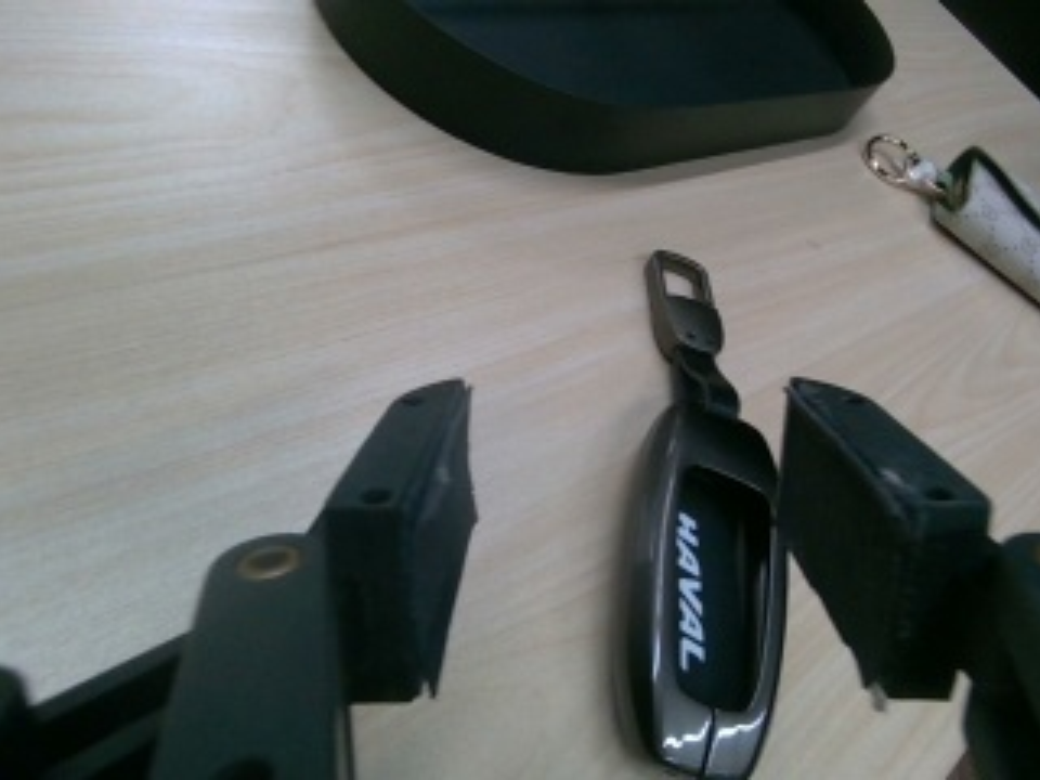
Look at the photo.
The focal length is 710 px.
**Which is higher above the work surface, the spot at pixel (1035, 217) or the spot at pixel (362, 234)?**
spot at pixel (1035, 217)

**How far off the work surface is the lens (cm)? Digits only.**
14.2

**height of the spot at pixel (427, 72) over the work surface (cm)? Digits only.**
1.6

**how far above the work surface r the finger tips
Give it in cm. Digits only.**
5.7

